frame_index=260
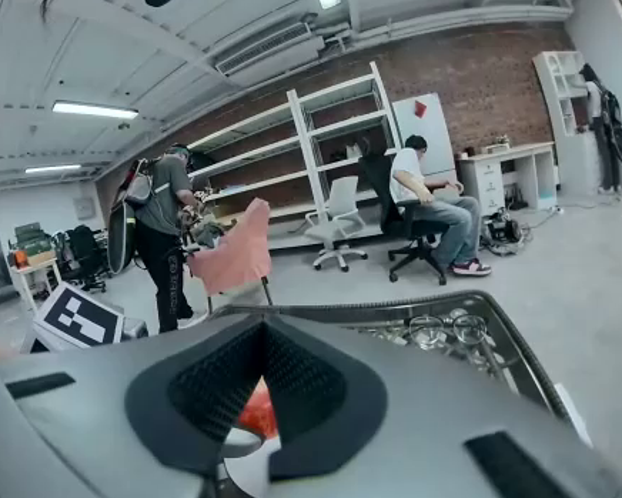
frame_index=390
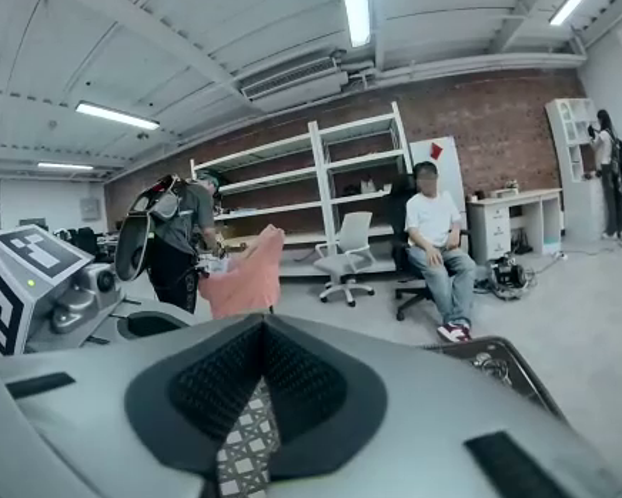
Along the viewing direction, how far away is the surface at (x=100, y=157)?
Approx. 2.83 m.
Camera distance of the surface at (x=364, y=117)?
Approx. 2.48 m.
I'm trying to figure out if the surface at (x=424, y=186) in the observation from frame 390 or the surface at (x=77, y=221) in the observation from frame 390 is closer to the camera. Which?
The surface at (x=424, y=186) in the observation from frame 390.
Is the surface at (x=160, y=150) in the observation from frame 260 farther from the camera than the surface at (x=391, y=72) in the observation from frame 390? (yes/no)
Yes.
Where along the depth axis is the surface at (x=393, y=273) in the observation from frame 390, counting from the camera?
Approx. 2.47 m.
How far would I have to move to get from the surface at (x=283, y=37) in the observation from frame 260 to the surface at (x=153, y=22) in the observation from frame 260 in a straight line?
Approx. 1.28 m.
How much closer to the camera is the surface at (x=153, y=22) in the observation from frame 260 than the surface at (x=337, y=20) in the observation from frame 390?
0.47 m.
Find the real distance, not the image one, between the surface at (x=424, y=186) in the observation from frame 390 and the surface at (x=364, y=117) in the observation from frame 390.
Approx. 1.55 m.
